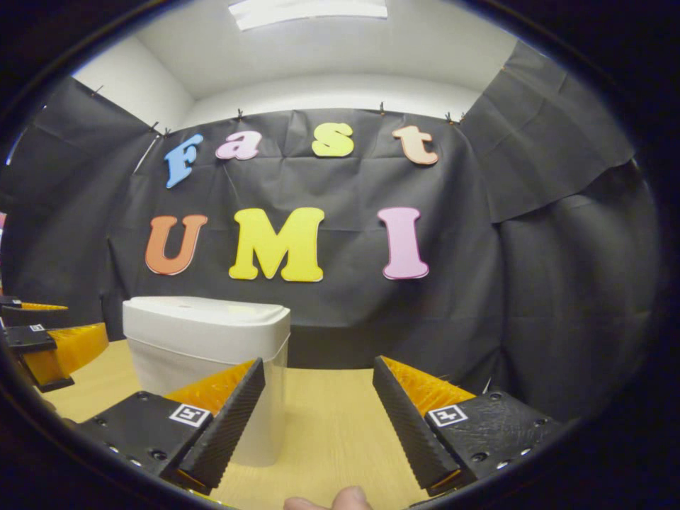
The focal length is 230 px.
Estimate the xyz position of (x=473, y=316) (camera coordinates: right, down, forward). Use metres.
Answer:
(0.502, 0.252, 0.700)

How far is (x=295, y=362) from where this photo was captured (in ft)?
2.214

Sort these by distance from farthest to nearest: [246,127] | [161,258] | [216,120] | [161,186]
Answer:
[216,120], [246,127], [161,186], [161,258]

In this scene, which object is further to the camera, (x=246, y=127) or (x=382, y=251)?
(x=246, y=127)

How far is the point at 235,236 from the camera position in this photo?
2.577 ft

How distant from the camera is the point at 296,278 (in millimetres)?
754

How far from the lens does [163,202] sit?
79.1 cm

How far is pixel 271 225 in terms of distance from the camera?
796mm

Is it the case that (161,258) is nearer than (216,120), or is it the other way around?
(161,258)

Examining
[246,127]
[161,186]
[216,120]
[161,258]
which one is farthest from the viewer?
[216,120]

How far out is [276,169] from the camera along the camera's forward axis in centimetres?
85.2

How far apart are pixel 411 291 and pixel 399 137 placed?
774 millimetres

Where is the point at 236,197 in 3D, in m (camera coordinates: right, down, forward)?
(-0.412, -0.270, 0.814)

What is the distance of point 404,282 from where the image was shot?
74.3 cm

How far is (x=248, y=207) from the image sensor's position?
0.805 metres

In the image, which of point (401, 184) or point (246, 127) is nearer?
point (401, 184)

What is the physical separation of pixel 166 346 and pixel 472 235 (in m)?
0.939

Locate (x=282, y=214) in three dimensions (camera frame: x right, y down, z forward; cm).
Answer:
(-21.3, -17.1, 80.7)

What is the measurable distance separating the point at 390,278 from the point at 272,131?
3.088 feet

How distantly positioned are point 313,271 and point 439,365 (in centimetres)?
62.0

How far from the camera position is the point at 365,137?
0.903 meters

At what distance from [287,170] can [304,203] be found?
19.8cm

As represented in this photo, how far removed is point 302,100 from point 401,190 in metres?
0.955
